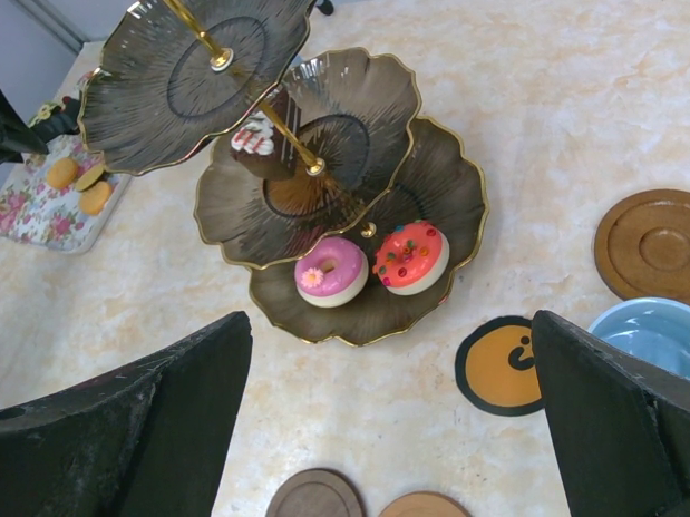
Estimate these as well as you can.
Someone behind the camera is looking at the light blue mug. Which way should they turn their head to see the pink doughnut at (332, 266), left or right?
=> left
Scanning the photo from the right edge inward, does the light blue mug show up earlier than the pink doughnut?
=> yes
